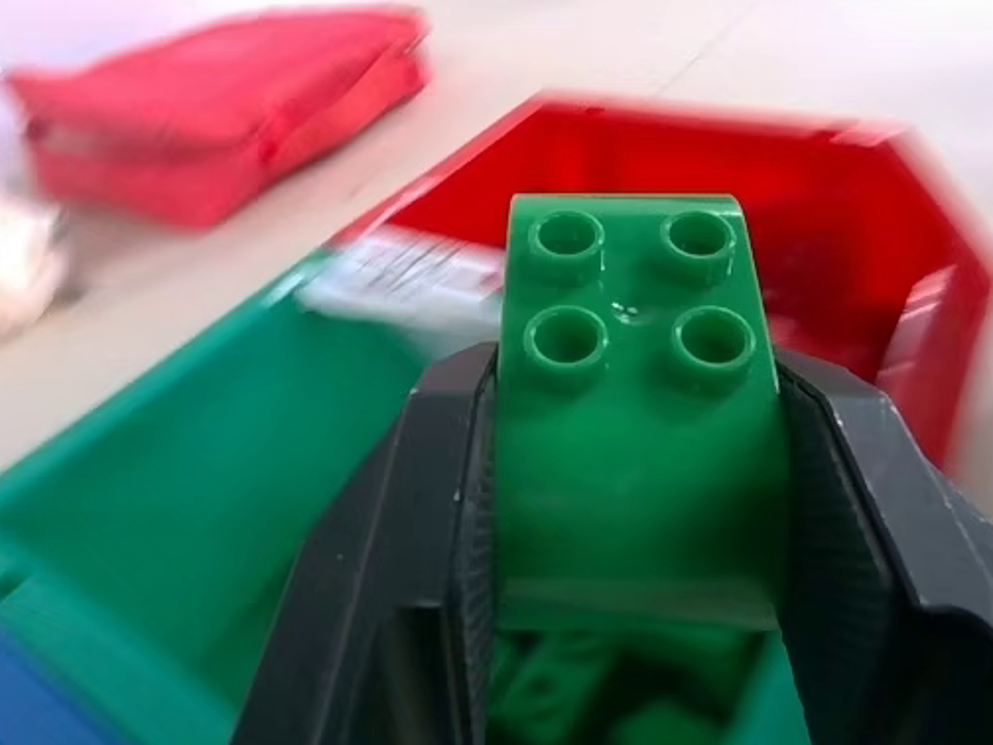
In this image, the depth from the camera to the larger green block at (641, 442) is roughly 8 centimeters.
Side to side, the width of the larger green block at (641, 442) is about 3 centimeters.
